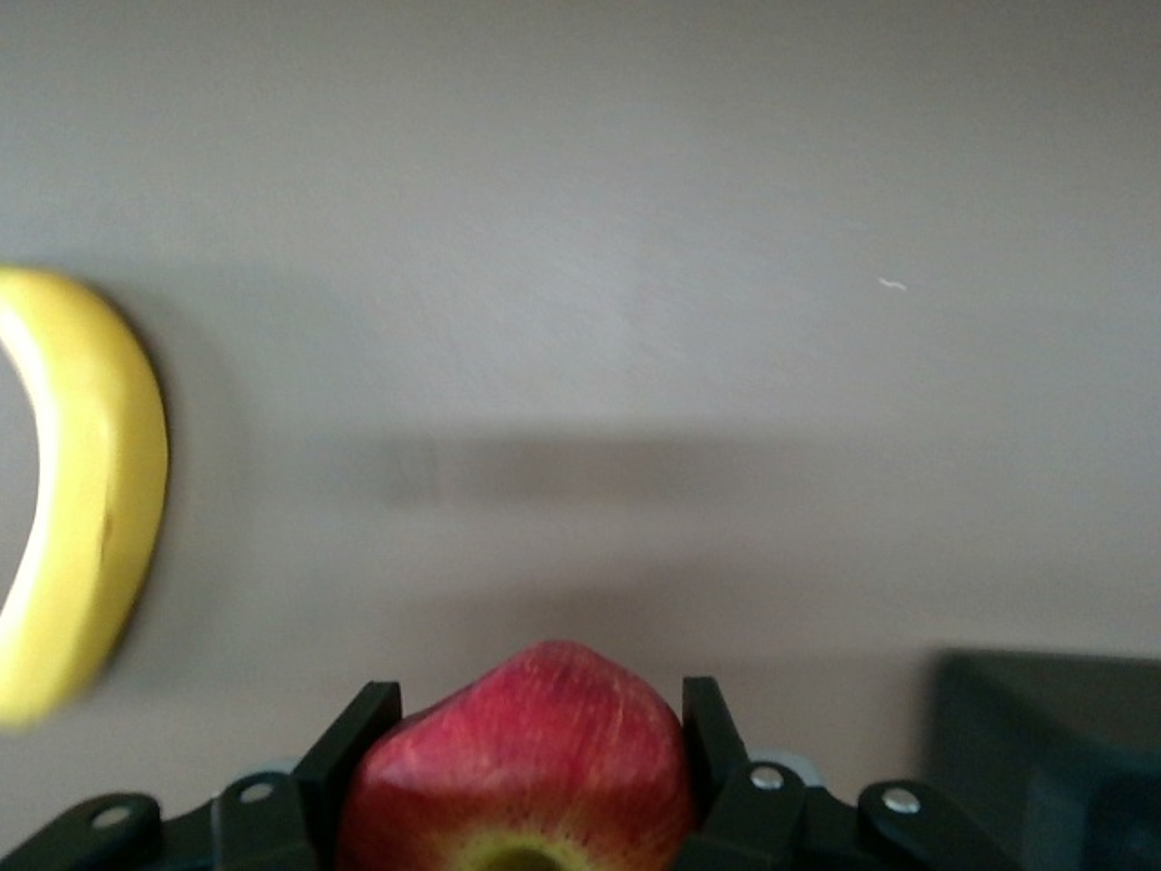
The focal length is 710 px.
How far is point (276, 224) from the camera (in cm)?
28.7
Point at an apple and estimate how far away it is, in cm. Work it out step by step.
Pixel: (550, 766)
Edges: (365, 755), (684, 755)
Size in the image = 684 − 365 = 319 px
Physical size ≈ 5.9 cm
Depth = focal length × physical size ÷ size in the image = 710 × 5.9 ÷ 319 = 13.1 cm
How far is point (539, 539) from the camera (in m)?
0.301
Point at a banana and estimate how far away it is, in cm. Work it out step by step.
Pixel: (82, 363)
Edges: (84, 287), (84, 688)
Size in the image = 688 − 287 = 401 px
Physical size ≈ 16.4 cm
Depth = focal length × physical size ÷ size in the image = 710 × 16.4 ÷ 401 = 29.0 cm
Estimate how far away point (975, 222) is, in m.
0.283
